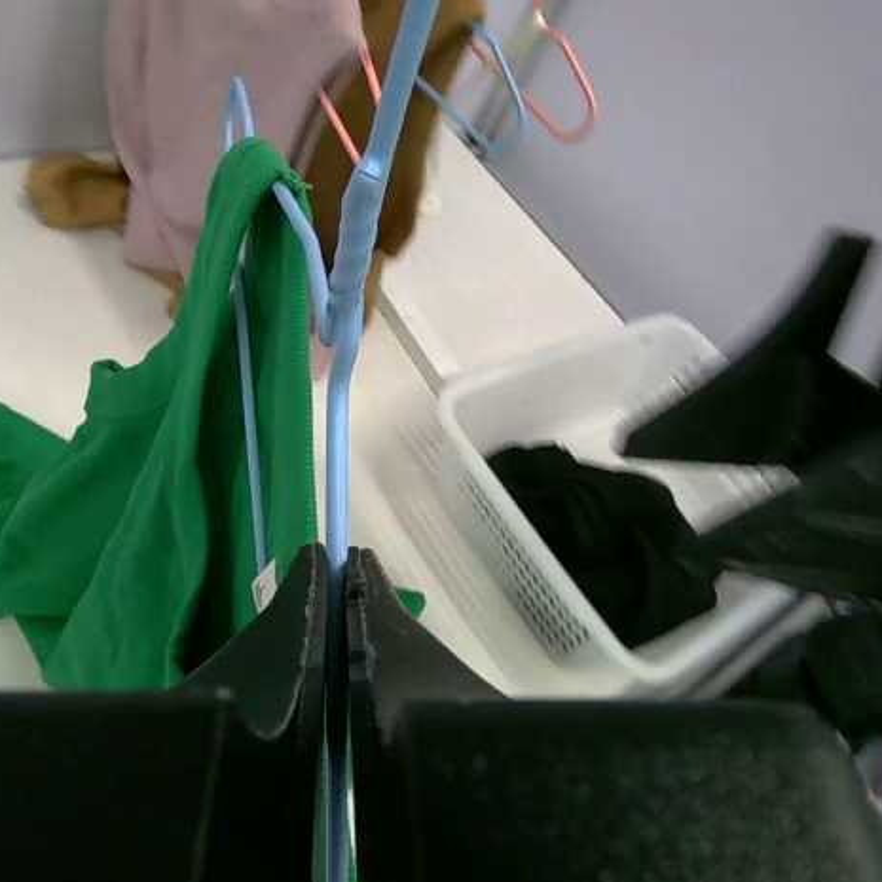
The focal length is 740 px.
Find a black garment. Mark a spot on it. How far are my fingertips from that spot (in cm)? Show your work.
Where the fingertips would meet: pixel (344, 558), depth ≈ 14.9 cm
Black garment: pixel (613, 526), depth ≈ 55.7 cm
Ahead = object depth − fingertip depth = 55.7 − 14.9 = 40.8 cm
Right of the fingertips ≈ 19.8 cm
Down from the fingertips ≈ 2.9 cm
Straight-line distance = √(ahead² + right² + down²) = √(40.8² + 19.8² + 2.9²) = 45.4 cm
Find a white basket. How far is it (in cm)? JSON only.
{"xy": [575, 397], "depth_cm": 72.0}
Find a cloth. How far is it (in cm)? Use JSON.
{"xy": [175, 52], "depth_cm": 53.2}
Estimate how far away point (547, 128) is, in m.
0.96
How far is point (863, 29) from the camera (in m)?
0.68
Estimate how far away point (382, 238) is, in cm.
55.2
